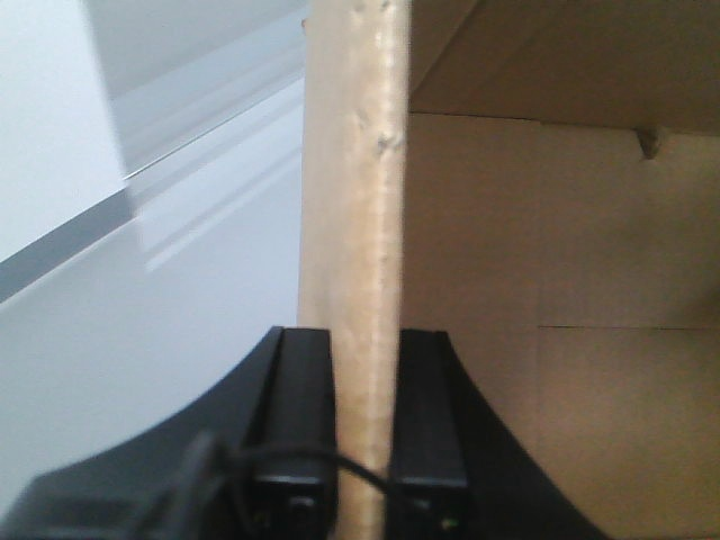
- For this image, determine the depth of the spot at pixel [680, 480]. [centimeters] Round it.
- Its depth is about 35 cm.
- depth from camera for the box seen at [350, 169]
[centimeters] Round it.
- The box seen at [350, 169] sits about 10 cm away.
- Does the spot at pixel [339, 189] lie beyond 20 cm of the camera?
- no
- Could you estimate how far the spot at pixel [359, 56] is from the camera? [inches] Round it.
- That's 4 in.
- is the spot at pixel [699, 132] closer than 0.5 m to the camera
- yes
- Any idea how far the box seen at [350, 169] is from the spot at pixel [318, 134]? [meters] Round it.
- The distance is about 0.05 m.
